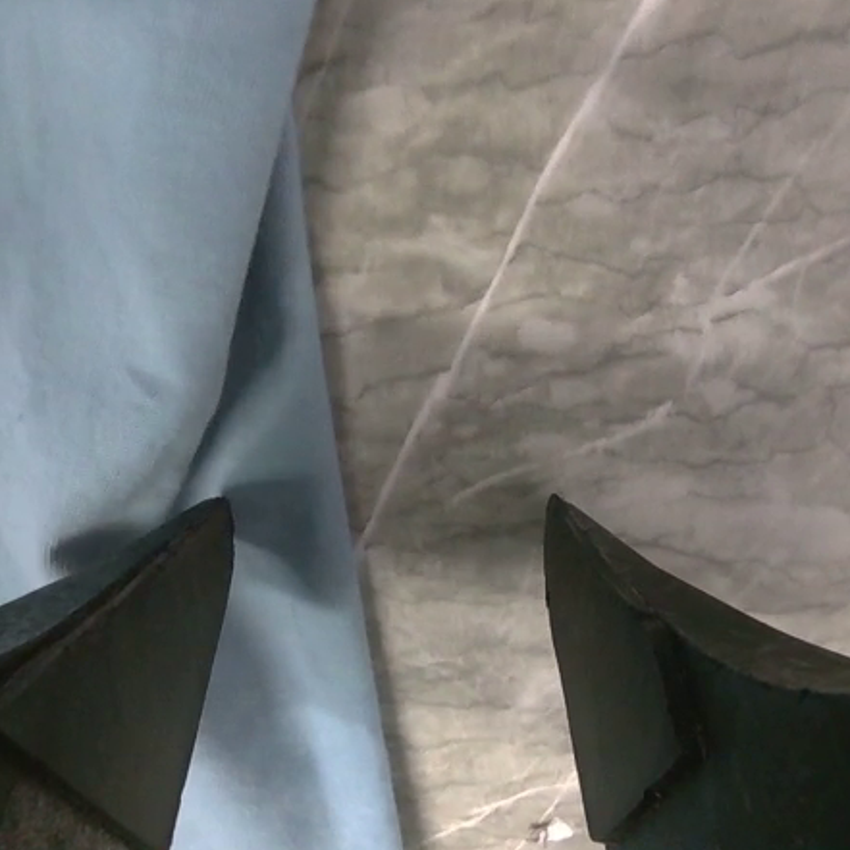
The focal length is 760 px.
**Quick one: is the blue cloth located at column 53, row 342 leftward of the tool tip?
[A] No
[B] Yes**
B

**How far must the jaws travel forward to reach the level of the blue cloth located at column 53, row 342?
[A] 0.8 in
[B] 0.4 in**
B

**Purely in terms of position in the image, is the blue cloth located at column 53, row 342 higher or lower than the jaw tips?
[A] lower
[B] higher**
B

